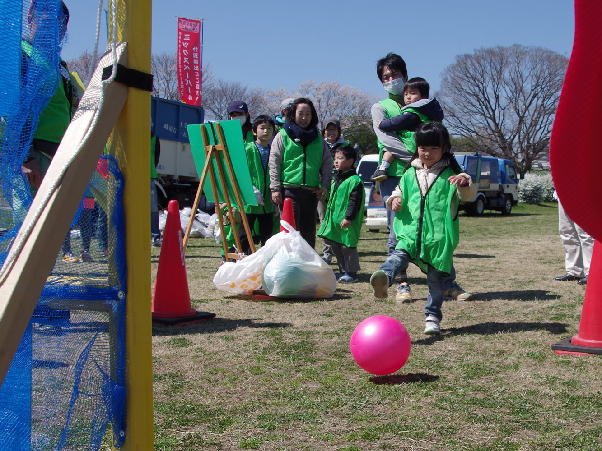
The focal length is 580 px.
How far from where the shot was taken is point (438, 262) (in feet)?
12.2

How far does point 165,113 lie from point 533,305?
42.2 feet

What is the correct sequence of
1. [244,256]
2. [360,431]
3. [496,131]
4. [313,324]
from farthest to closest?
[496,131] > [244,256] > [313,324] > [360,431]

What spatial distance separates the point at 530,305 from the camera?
15.4 feet

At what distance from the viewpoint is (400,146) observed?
16.8 ft

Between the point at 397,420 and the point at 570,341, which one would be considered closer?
the point at 397,420

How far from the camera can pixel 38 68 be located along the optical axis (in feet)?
5.45

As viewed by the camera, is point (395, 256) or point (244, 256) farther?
point (244, 256)

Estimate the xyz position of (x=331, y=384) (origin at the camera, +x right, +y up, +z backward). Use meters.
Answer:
(0.15, -0.75, -2.73)

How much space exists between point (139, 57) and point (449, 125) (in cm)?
4266

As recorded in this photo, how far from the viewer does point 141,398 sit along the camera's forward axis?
61.5 inches

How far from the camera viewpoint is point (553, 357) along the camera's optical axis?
3154 mm

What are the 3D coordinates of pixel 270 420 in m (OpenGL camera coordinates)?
(-0.12, -0.77, -2.29)

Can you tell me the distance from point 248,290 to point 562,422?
333cm

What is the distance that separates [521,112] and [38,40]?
42392 millimetres

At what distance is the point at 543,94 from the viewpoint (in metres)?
38.1

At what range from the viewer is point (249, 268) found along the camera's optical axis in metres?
5.09

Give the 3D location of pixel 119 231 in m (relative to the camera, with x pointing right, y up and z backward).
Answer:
(-0.48, -0.02, -1.56)

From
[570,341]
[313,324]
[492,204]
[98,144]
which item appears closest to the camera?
[98,144]

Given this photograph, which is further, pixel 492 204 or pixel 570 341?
pixel 492 204

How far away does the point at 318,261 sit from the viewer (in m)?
4.99

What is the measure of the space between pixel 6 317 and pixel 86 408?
1.72 ft

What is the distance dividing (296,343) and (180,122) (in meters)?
13.7
